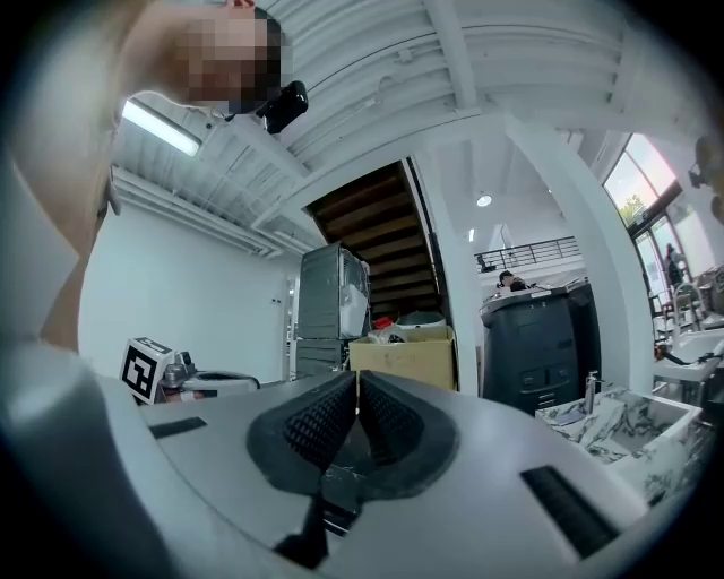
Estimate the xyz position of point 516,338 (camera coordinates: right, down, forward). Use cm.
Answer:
(87.9, 29.0, 75.4)

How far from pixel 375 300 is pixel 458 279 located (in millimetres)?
2021

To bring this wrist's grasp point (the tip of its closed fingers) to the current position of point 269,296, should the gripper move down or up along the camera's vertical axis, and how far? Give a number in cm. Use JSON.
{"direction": "down", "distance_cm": 11.6}

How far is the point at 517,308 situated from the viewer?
78.7cm

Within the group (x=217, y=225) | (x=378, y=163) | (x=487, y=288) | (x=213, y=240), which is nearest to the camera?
(x=378, y=163)

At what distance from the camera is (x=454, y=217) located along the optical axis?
5.681 metres

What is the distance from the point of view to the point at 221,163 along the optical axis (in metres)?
1.330

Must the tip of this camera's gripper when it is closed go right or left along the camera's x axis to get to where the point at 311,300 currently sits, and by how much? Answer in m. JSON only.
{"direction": "left", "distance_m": 0.436}

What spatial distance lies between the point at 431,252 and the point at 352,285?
1.261m

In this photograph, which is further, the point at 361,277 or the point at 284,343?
the point at 284,343

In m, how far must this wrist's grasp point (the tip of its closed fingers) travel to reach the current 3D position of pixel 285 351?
3.333

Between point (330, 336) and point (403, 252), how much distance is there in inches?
58.49

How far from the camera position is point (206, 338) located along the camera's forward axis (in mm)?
1943

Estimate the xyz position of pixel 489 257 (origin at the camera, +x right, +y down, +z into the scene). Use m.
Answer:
(4.769, -1.128, 5.472)

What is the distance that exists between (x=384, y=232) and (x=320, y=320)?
1.324 metres

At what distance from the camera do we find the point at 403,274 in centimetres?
250.7

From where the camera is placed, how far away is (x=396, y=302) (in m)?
2.871

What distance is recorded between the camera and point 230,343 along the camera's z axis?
221.4cm

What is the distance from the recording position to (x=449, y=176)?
14.154ft

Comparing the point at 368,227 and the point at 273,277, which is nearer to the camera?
the point at 368,227

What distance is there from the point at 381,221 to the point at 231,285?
2.497 meters

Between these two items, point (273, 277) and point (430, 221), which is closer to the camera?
point (430, 221)

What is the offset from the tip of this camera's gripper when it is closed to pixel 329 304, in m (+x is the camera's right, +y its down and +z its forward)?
(-0.250, 0.088, 1.276)

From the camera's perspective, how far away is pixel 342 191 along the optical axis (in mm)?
1904

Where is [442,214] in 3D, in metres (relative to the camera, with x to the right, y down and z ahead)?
(0.546, -0.490, 1.033)

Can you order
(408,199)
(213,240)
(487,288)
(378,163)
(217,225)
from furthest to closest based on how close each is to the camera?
(487,288) → (213,240) → (217,225) → (408,199) → (378,163)

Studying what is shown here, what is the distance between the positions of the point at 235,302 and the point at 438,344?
9.541ft
